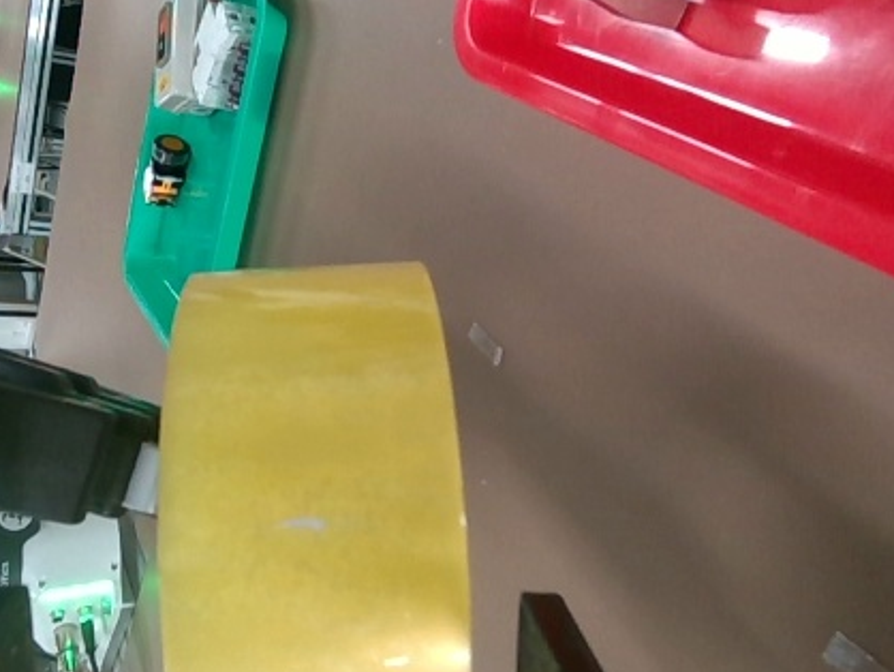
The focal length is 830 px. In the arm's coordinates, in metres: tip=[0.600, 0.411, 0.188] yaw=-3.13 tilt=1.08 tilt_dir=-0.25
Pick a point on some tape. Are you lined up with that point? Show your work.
Tape: pixel (311, 518)
Where the gripper would land if it went straight down: (835, 528)
Offset right in the image ≈ 0.017 m (measured in the arm's xy plane; from this camera angle, the point appears left of the landing spot)
Offset up in the image ≈ 0.020 m
Image right, in the arm's axes = (cos(yaw), sin(yaw)) = (cos(-3.13), sin(-3.13)) = (-1.000, -0.012)
Image up, in the arm's axes = (-sin(yaw), cos(yaw)) = (0.012, -1.000)
Move = offset right * image right + offset up * image up = 0.017 * (-1.000, -0.012) + 0.020 * (0.012, -1.000) = (-0.017, -0.020) m
New position = tip + move = (0.600, 0.411) + (-0.017, -0.020) = (0.583, 0.391) m
Distance to move = sqrt((-0.017)^2 + (-0.020)^2) = 0.026 m
Lined up (within 0.02 m)? 0.026 >= 0.02, so no
